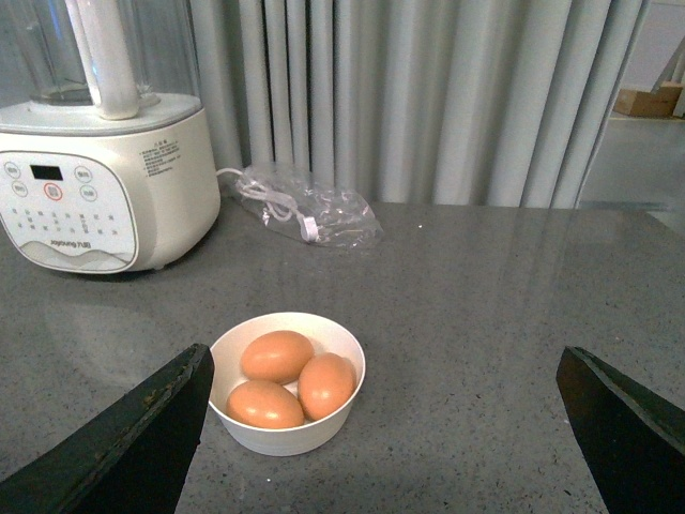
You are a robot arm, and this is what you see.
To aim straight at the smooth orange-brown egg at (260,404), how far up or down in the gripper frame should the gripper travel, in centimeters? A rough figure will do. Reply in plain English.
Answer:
A correction of 15 cm down.
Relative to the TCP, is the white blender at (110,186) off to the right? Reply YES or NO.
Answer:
NO
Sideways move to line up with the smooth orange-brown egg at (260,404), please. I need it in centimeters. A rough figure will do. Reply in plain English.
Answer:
Approximately 6 cm to the left.
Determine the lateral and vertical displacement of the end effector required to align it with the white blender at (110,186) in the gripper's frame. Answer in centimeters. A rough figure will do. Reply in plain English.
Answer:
You'd move 23 cm to the left and 7 cm down.
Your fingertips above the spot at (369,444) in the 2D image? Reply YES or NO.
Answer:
YES.
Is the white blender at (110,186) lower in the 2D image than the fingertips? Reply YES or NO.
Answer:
NO.
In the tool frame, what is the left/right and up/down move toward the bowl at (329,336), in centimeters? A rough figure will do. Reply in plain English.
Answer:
To line the gripper up with the bowl at (329,336) in its own frame, it should move 2 cm to the left and 16 cm down.
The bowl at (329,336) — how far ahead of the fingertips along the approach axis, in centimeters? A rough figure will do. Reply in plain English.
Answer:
I'd say 20 cm.
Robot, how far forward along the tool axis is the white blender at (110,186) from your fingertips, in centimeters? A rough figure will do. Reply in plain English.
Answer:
31 cm ahead.
